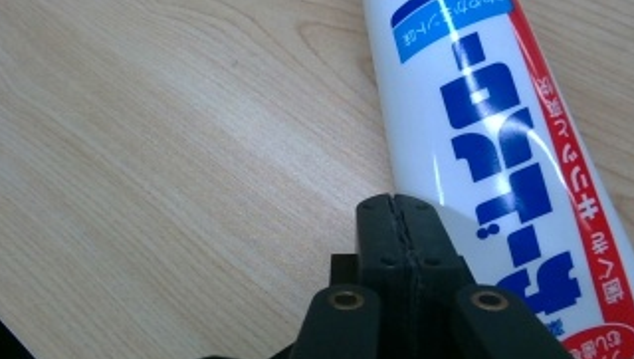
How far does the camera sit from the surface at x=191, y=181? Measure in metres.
0.143 m
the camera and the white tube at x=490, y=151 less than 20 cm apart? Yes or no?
Yes
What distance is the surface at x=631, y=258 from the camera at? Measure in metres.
0.097 m
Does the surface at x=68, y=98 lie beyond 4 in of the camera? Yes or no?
Yes
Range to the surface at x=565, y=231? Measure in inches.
3.9 in
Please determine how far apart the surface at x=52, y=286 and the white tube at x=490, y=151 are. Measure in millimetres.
135 mm
